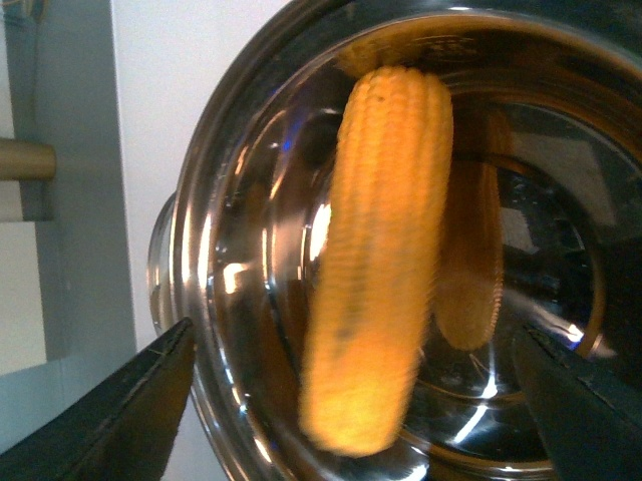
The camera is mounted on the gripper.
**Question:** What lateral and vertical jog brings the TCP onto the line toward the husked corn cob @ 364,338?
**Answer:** Right by 9 millimeters; down by 42 millimeters

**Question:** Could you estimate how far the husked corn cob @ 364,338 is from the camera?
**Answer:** ~159 millimeters

